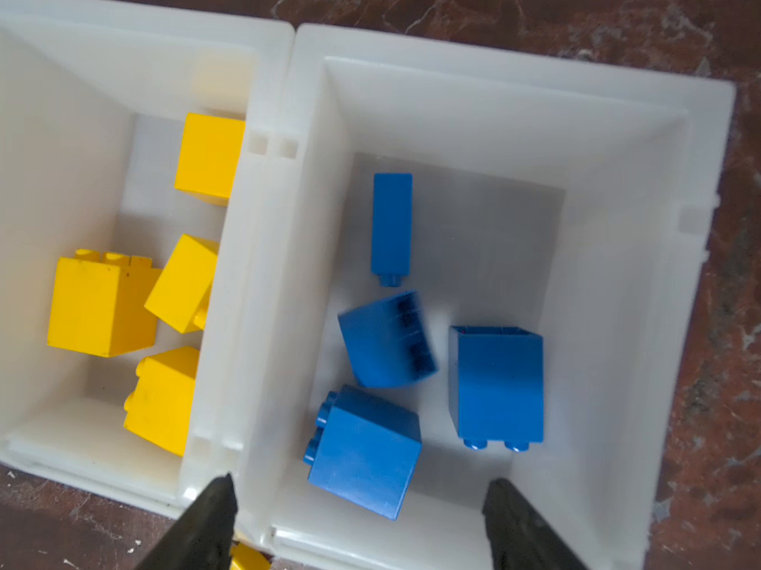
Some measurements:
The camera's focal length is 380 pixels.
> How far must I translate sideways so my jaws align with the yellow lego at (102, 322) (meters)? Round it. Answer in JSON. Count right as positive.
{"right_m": -0.11}
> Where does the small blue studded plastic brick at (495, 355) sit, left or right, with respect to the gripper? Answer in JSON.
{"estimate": "right"}
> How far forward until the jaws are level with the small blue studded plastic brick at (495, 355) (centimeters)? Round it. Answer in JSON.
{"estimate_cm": 6}
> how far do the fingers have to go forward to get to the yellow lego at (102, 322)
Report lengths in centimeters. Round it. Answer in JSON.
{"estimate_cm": 8}
